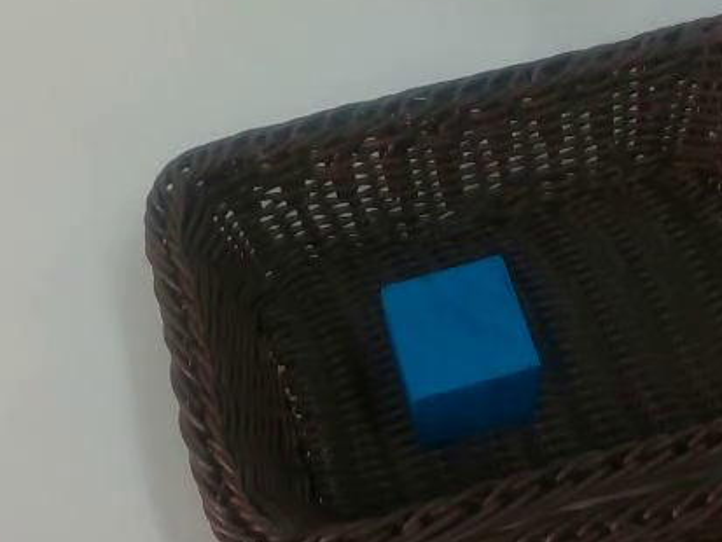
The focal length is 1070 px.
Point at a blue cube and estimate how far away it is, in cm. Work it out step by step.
Pixel: (467, 355)
Edges: (444, 270), (486, 431)
Apparent span = sqrt((486 - 444)^2 + (431 - 270)^2) = 166 px
Physical span ≈ 6.7 cm
Depth = focal length * physical span / apparent span = 1070 * 6.7 / 166 = 43.2 cm
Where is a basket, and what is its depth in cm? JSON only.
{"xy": [719, 245], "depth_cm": 47.7}
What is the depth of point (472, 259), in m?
0.48
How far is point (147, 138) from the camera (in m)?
0.53
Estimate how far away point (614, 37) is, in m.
0.55
